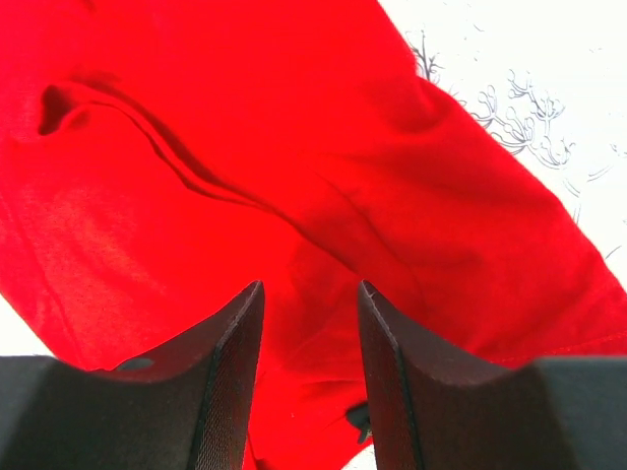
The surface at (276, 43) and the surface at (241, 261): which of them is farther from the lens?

The surface at (241, 261)

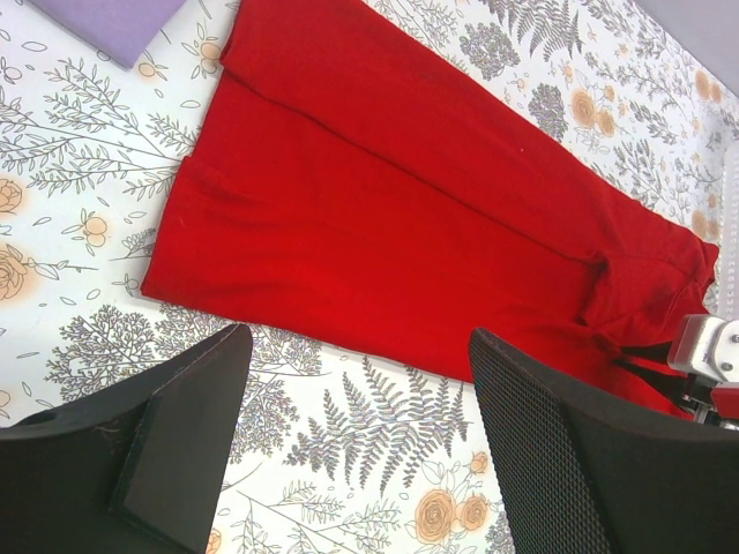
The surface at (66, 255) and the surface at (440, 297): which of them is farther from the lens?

The surface at (440, 297)

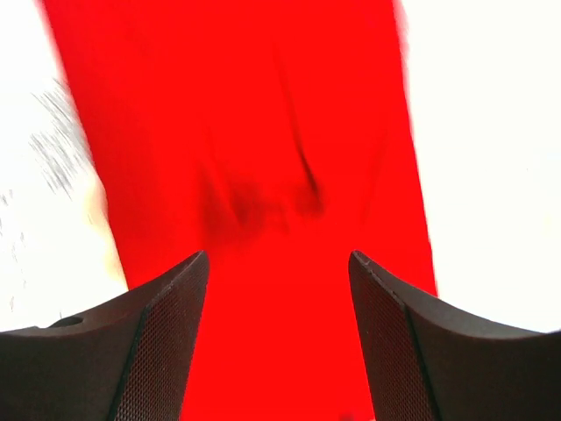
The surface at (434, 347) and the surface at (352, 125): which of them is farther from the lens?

The surface at (352, 125)

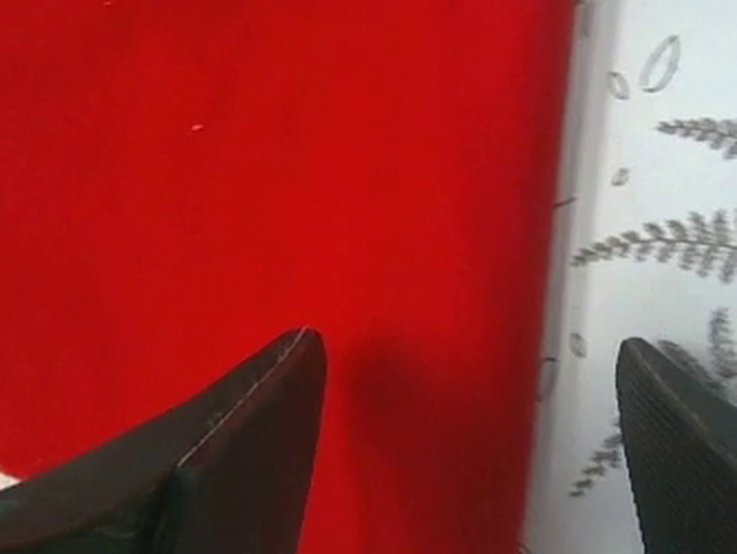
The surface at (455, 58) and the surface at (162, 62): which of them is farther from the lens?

The surface at (162, 62)

